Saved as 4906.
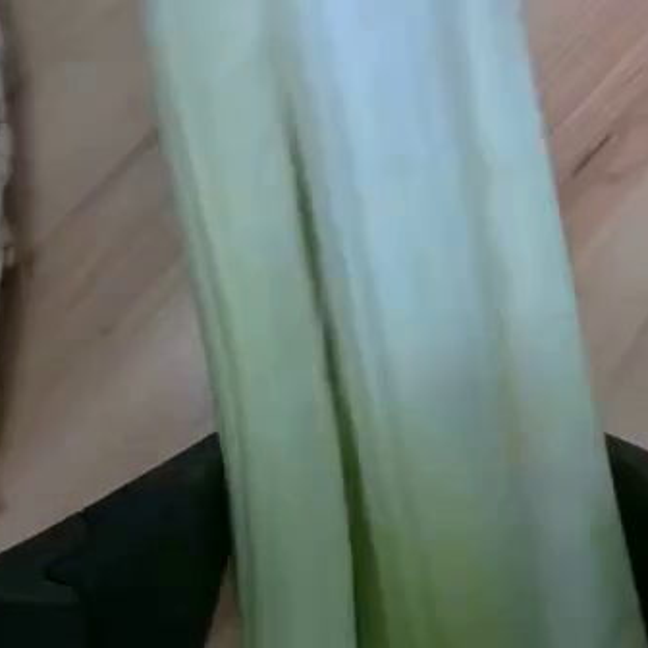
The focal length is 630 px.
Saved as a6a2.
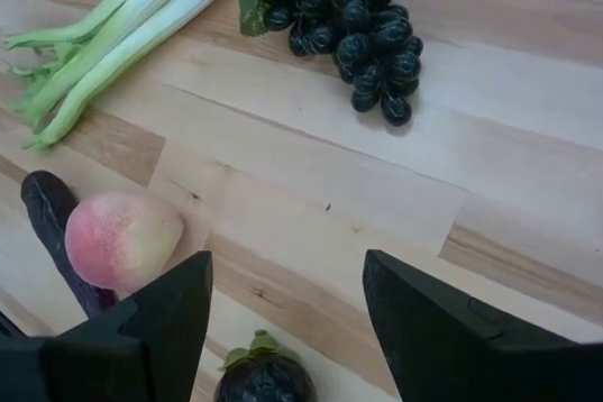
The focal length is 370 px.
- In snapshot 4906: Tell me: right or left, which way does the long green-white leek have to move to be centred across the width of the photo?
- left
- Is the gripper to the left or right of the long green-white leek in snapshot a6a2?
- right
